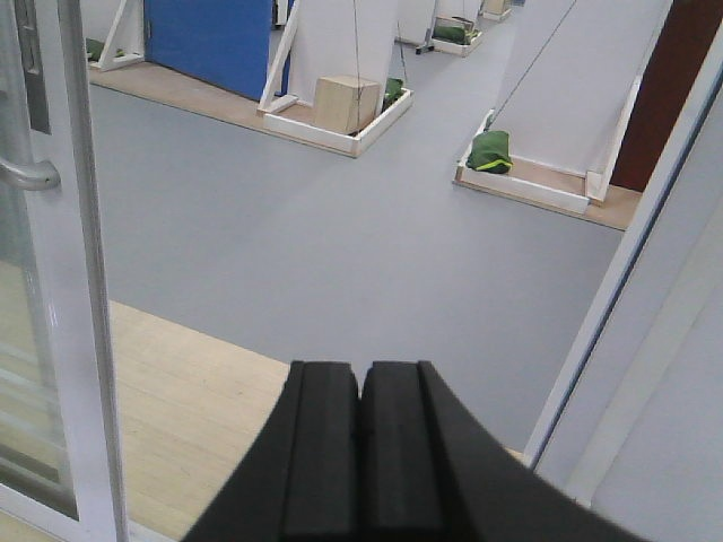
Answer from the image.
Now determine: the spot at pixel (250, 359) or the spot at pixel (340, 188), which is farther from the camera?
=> The spot at pixel (340, 188).
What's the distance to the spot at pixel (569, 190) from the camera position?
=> 2.88 meters.
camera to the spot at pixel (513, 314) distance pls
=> 1.88 meters.
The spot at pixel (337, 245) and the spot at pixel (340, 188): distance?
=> 0.50 meters.
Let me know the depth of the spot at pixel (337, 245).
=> 2.08 meters.
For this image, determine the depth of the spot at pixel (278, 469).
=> 0.08 meters.
